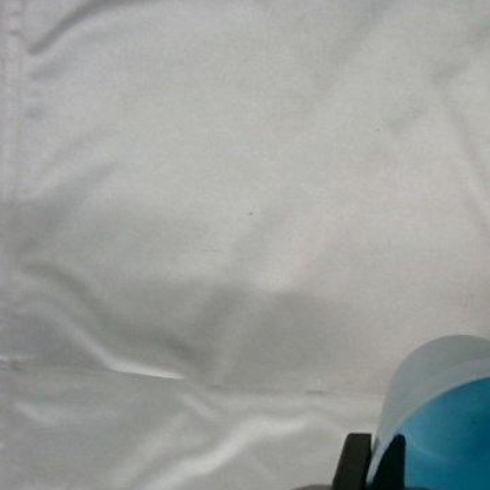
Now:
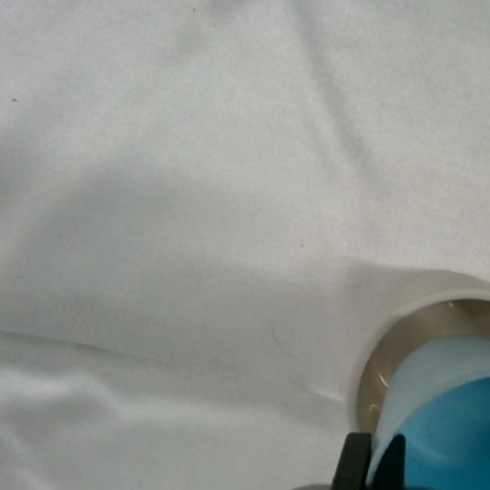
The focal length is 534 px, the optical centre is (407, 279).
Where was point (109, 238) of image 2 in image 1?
[326, 307]
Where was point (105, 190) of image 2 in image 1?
[320, 271]
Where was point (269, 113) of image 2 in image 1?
[440, 199]
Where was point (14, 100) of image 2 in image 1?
[249, 213]
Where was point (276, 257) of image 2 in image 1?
[453, 306]
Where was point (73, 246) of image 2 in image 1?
[299, 317]
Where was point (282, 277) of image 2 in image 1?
[458, 321]
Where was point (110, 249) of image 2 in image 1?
[328, 315]
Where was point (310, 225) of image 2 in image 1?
[477, 279]
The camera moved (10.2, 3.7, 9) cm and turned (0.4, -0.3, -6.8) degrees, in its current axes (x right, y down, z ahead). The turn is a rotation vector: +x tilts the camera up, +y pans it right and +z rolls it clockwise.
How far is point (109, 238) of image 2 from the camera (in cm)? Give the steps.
In image 1: (326, 307)
Lens distortion: small
Without the rotation = (326, 307) rotated by (-0.4, 0.3, 6.8) degrees = (326, 301)
Disparity in x = 326 − 109 = 217 px
Pixels from centre = 326 − 407 = -81 px
Depth = (focal length × move right − pixels from centre × move ahead) ÷ disparity = (534 × 10.2 − (-81) × 9) ÷ 217 = (5446.8 − (-729)) ÷ 217 = 6175.8 ÷ 217 = 28.5 cm
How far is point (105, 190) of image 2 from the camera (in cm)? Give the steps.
In image 1: (320, 271)
Lens distortion: small
Without the rotation = (320, 271) rotated by (-0.4, 0.3, 6.8) degrees = (324, 265)
Disparity in x = 324 − 105 = 219 px
Pixels from centre = 324 − 407 = -83 px
Depth = (focal length × move right − pixels from centre × move ahead) ÷ disparity = (534 × 10.2 − (-83) × 9) ÷ 219 = (5446.8 − (-747)) ÷ 219 = 6193.8 ÷ 219 = 28.3 cm
